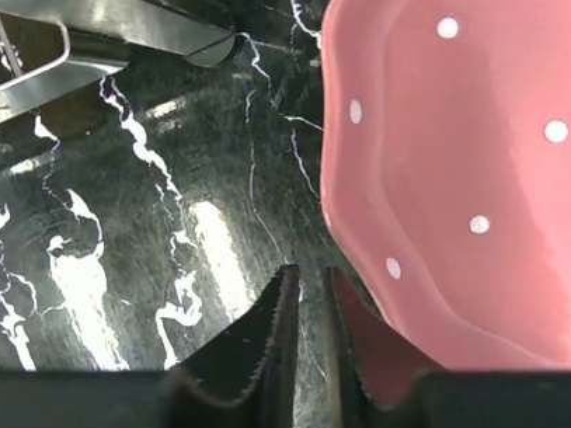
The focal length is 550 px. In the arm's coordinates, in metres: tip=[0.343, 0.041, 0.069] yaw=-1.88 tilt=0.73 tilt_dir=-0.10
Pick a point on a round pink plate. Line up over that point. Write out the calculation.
Round pink plate: pixel (563, 118)
Going straight down, the gripper lands at: (340, 235)
Error right in the image ~ 0.073 m
Error up in the image ~ 0.042 m
Image right, in the arm's axes = (cos(yaw), sin(yaw)) = (cos(-1.88), sin(-1.88)) = (-0.304, -0.953)
Image up, in the arm's axes = (-sin(yaw), cos(yaw)) = (0.953, -0.304)
Move = error right * image right + error up * image up = 0.073 * (-0.304, -0.953) + 0.042 * (0.953, -0.304) = (0.018, -0.082) m
Target = tip + move = (0.343, 0.041) + (0.018, -0.082) = (0.361, -0.041) m
Distance to move = sqrt(0.018**2 + (-0.082)**2) = 0.084 m
Lined up before moving (within 0.02 m)? 0.084 >= 0.02, so no
